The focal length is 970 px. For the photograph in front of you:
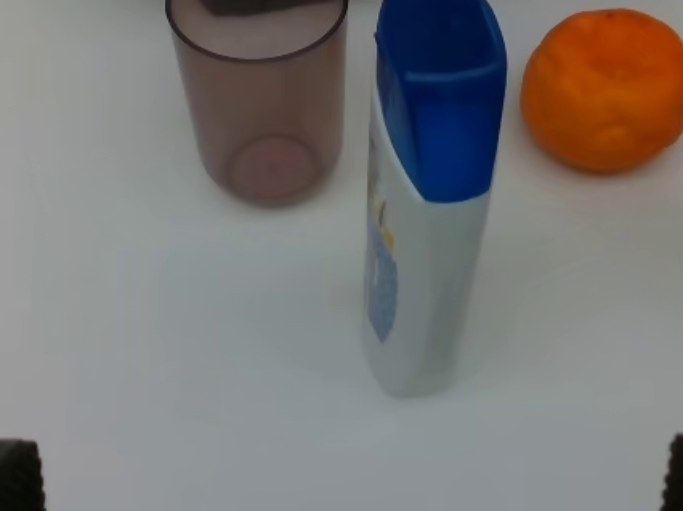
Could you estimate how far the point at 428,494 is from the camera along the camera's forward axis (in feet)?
1.20

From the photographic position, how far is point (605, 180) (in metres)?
0.45

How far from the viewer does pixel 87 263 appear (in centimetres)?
41.9

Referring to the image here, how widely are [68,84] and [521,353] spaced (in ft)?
0.83

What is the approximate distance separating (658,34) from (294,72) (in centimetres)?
17.1

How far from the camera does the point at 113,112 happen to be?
46.7 centimetres

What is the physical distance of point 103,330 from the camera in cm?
40.1

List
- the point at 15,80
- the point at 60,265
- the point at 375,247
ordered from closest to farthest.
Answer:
the point at 375,247
the point at 60,265
the point at 15,80

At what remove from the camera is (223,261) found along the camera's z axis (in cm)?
42.0

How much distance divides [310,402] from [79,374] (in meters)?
0.09

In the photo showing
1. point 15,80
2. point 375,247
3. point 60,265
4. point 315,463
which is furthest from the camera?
point 15,80

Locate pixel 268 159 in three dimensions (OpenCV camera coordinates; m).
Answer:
(-0.030, -0.040, 0.404)

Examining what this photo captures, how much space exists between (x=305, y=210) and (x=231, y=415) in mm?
103

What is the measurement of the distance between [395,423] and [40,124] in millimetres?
223

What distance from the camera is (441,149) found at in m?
0.26

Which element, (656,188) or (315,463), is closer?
(315,463)

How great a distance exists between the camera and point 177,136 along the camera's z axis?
0.46m

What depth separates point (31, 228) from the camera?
0.43 m

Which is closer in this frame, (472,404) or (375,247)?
(375,247)

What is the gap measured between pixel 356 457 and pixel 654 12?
11.49 inches

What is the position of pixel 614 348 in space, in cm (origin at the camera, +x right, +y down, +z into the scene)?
(11.0, 3.7, 40.0)

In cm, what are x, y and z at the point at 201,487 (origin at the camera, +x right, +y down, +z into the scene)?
(-5.2, 8.6, 36.6)

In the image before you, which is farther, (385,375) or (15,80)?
(15,80)
